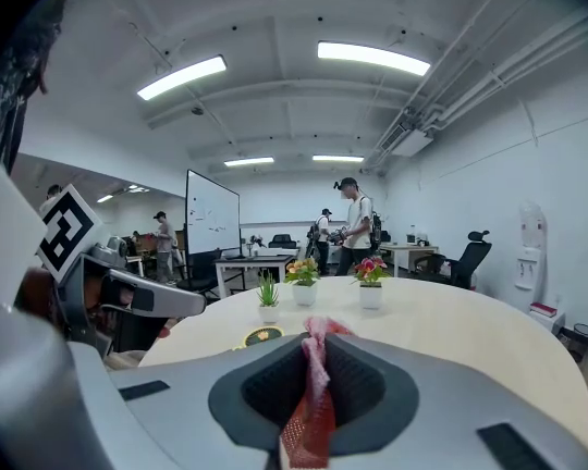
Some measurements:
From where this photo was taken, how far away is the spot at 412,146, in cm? 297
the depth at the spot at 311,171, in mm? 5301
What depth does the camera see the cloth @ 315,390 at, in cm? 8
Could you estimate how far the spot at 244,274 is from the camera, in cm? 303
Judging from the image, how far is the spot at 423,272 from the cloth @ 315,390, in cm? 310
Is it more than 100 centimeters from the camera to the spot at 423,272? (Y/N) Y
